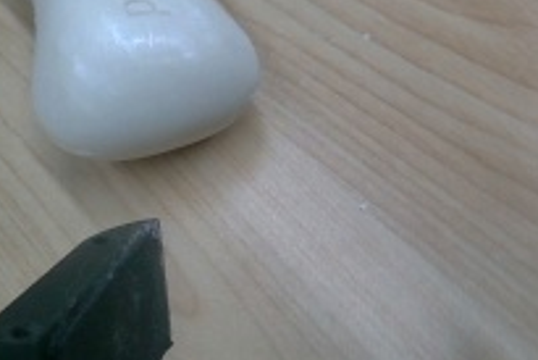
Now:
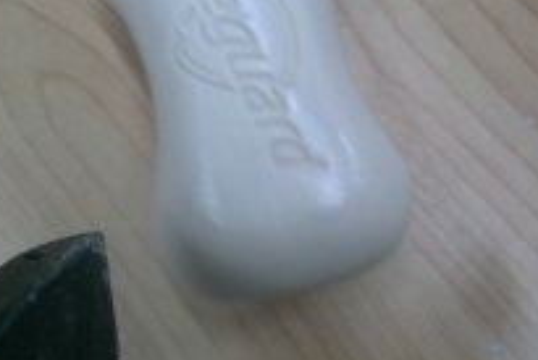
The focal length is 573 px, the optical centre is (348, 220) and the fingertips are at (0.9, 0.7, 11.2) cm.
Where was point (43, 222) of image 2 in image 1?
out of view
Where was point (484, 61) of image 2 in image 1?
[322, 1]
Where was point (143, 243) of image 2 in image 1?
[31, 151]
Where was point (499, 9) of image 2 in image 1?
out of view
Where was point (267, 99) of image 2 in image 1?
out of view
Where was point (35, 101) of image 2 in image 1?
out of view
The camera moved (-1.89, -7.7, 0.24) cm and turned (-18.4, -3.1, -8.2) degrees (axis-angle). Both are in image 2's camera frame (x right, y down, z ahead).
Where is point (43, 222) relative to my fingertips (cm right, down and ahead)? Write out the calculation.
In image 1: out of view, so can't triangulate
Depth ≈ 12.7 cm
Right of the camera = (x - centre x) × depth / focal length = (43 - 348) × 12.7 / 573 = -6.8 cm
Down from the camera = (y - centre y) × depth / focal length = (222 - 220) × 12.7 / 573 = 0.0 cm
Offset = (right, down, depth) - fingertips = (-6.8, 0.0, 12.7) - (0.9, 0.7, 11.2) = (-7.7, -0.7, 1.5) cm
Between the fingers? no
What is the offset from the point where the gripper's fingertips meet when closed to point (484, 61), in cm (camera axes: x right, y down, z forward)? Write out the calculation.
In image 1: (322, 1)
Lens distortion: small
With the camera's turn undone = (322, 1) rotated by (18.4, 3.1, 8.2) degrees = (404, -248)
Disparity in y = -248 - 61 = -309 px
Pixels from centre = -248 - 220 = -468 px
Depth = (focal length × move down - pixels from centre × move ahead) / disparity = (573 × (-7.7) - (-468) × 0.24) / (-309) = (-4412.1 - (-112.32)) / (-309) = -4299.78 / (-309) = 13.9 cm
Right of the camera = (x - centre x) × depth / focal length = (484 - 348) × 13.9 / 573 = 3.3 cm
Down from the camera = (y - centre y) × depth / focal length = (61 - 220) × 13.9 / 573 = -3.9 cm
Offset = (right, down, depth) - fingertips = (3.3, -3.9, 13.9) - (0.9, 0.7, 11.2) = (2.4, -4.6, 2.7) cm
Between the fingers? no
